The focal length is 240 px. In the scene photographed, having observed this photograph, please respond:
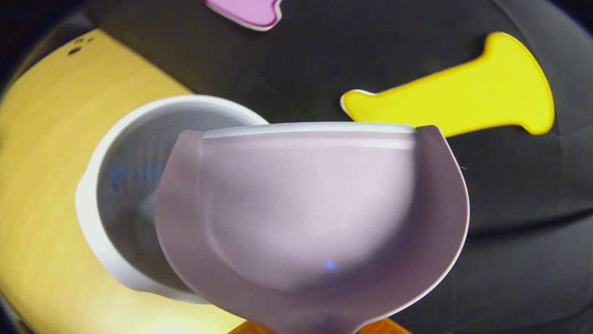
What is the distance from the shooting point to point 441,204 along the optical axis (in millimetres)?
130

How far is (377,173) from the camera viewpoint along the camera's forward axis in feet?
0.514

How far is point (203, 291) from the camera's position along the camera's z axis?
0.100 m

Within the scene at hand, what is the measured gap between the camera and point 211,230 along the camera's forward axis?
0.501 feet

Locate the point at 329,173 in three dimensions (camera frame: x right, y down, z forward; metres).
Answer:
(0.023, 0.005, 0.159)

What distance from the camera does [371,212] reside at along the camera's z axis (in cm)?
15.0

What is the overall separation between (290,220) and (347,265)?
0.173 feet

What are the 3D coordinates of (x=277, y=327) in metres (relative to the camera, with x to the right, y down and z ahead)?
(-0.012, 0.087, 0.086)

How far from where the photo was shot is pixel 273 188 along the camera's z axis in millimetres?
161

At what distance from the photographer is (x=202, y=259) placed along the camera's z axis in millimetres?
128

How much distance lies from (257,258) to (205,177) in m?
0.079

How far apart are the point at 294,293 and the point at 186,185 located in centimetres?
11.5

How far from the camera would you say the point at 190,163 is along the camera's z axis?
165mm

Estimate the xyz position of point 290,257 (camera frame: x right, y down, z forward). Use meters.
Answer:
(-0.005, 0.068, 0.144)

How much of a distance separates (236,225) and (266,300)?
6.3 cm

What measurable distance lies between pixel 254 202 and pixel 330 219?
55 millimetres

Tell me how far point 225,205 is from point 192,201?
2.5 centimetres

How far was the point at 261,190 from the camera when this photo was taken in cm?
16.2
